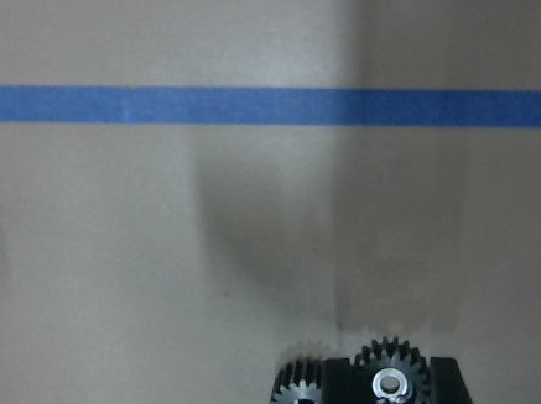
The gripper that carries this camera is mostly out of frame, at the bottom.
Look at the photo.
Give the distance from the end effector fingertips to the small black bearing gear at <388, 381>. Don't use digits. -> nine millimetres
